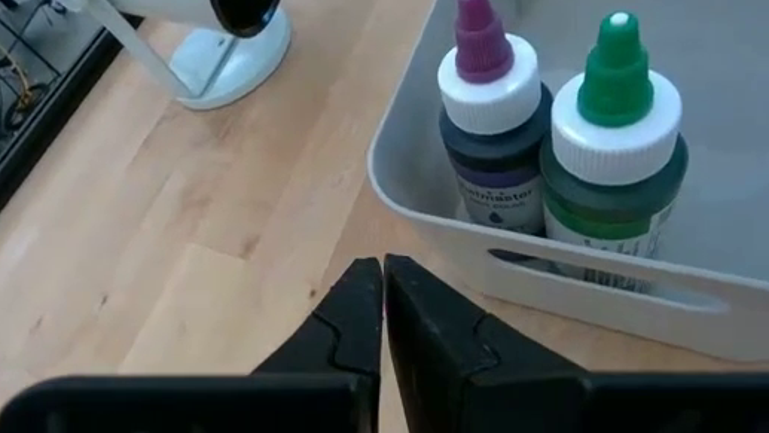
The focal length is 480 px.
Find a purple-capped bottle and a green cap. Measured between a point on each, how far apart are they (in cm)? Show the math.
Purple-capped bottle: pixel (496, 95), depth ≈ 12.7 cm
Green cap: pixel (615, 98), depth ≈ 10.3 cm
Gap across the image ≈ 1.8 cm
Depth gap = 12.7 - 10.3 = 2.4 cm
Distance = √(gap across the image² + depth gap²) = √(1.8² + 2.4²) = 3.0 cm
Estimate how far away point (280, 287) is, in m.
0.24
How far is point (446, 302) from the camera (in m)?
0.08
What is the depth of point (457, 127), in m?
0.14
